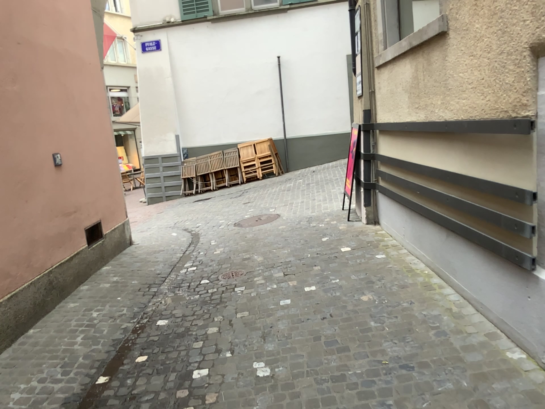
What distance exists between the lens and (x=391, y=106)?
15.0 ft

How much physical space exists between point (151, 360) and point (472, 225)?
7.87 ft

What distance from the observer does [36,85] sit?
423 cm

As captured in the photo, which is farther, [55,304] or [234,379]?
[55,304]

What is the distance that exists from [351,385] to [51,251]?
3.05 m

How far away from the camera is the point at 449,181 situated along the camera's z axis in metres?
3.38

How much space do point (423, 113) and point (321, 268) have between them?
172cm

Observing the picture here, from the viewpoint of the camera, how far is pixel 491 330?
2.82m

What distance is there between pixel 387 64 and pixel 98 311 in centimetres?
369

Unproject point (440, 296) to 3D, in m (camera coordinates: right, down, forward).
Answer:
(1.30, 0.69, 3.40)

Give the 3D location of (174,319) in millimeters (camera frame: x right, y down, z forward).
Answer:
(-791, 974, 3844)

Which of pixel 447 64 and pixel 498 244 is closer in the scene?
pixel 498 244

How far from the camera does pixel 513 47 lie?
2396 mm

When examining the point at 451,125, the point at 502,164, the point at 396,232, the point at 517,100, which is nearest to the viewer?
the point at 517,100

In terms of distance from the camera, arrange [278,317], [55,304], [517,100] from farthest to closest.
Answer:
[55,304] → [278,317] → [517,100]

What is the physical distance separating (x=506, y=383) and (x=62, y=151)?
431cm

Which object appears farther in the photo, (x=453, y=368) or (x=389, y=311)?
(x=389, y=311)

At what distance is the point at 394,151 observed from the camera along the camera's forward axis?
468 centimetres

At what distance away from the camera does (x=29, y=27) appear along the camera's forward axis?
13.9 feet

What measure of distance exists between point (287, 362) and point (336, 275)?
147 cm

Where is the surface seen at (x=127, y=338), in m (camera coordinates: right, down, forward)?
(-1.10, 1.05, 3.56)

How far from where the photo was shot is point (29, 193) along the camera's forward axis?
12.9 ft

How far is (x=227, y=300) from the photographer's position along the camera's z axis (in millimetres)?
4094
